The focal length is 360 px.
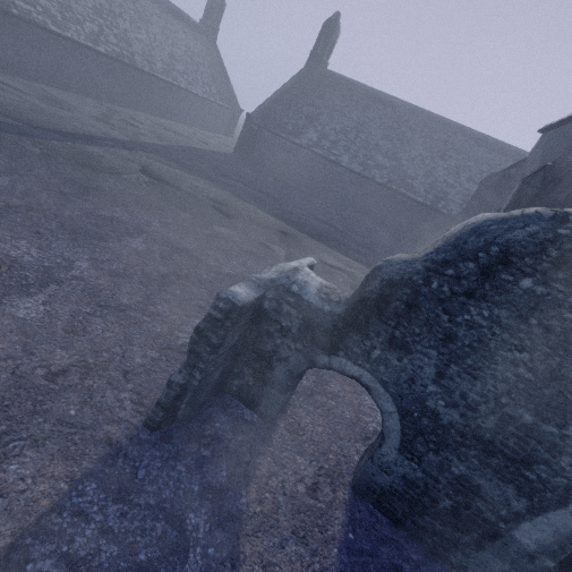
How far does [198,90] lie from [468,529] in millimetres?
37486

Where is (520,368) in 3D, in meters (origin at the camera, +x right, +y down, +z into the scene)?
(2.25, 0.79, 3.72)

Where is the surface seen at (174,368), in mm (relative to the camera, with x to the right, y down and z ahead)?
(-1592, 1166, 5060)

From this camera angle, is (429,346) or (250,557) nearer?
(250,557)

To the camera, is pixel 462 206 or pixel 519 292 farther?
pixel 462 206

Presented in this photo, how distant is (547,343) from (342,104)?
2989cm

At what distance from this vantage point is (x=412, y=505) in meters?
4.40

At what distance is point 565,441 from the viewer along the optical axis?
145 inches

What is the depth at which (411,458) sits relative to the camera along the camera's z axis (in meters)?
4.32

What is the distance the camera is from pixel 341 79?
30746 millimetres

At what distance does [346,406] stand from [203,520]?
3.24 m

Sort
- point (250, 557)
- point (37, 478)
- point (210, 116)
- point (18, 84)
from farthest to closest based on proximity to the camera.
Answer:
point (210, 116) → point (18, 84) → point (250, 557) → point (37, 478)

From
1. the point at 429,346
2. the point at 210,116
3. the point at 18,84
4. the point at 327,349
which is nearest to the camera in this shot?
the point at 429,346

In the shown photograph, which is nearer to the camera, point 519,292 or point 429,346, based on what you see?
point 519,292

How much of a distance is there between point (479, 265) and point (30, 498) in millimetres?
4565

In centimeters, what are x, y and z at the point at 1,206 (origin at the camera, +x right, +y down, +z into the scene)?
(-557, -156, 664)

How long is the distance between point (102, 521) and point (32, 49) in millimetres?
25388

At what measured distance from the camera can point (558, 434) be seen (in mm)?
3693

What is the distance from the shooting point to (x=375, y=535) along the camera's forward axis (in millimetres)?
4286

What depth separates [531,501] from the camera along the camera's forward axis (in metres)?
3.91

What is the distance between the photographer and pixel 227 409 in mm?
4863

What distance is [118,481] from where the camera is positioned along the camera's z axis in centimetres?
341

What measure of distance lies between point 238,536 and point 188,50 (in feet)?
131
